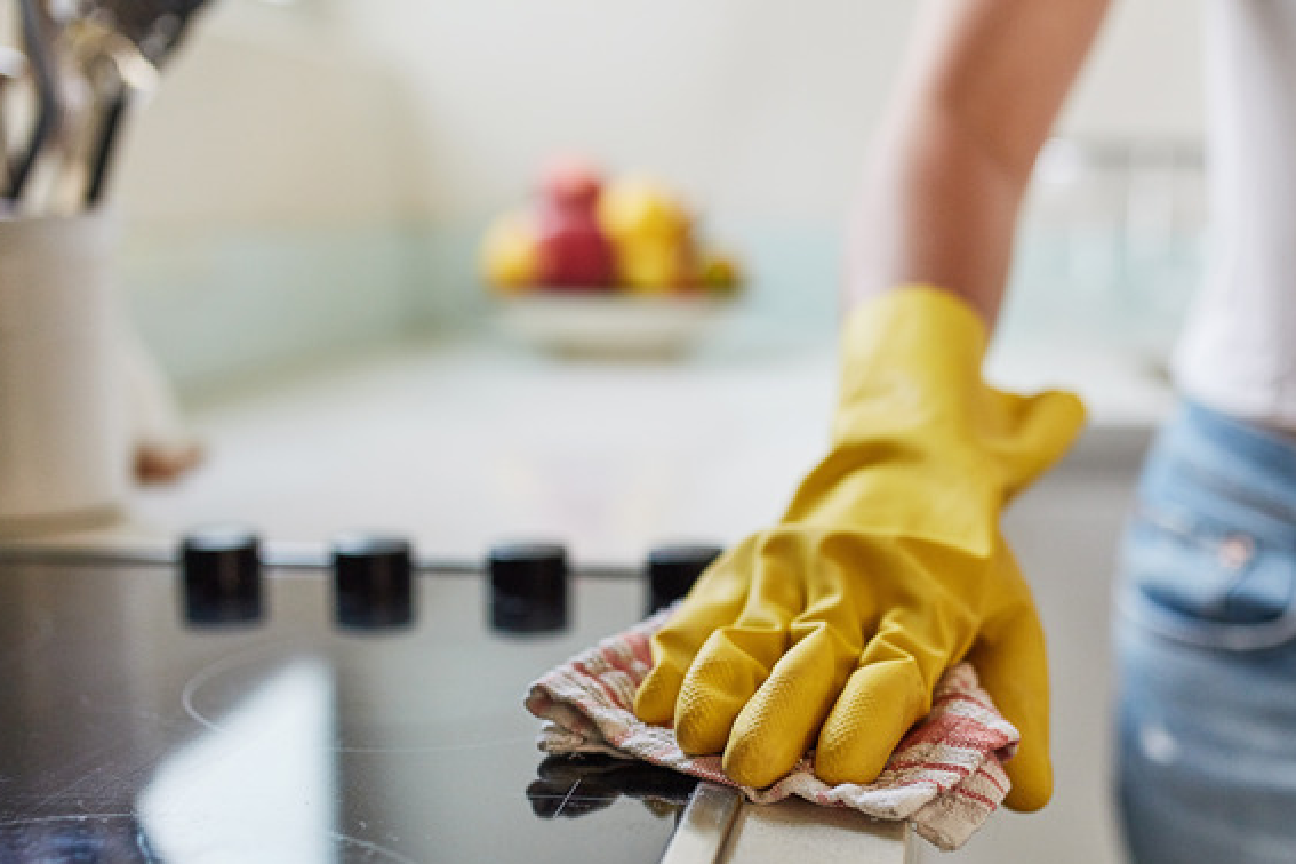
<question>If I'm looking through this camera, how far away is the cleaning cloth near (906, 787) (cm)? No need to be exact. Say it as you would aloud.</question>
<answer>eighty-six centimetres</answer>
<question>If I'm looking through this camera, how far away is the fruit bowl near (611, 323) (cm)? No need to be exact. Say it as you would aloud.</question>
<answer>two hundred twenty-five centimetres</answer>
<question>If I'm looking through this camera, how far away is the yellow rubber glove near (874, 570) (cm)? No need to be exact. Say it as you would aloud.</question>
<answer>one hundred centimetres</answer>
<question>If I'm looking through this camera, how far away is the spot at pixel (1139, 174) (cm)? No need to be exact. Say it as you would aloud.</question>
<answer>two hundred forty-four centimetres</answer>
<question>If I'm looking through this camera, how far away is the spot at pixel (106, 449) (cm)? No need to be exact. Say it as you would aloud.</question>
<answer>one hundred thirty-one centimetres</answer>
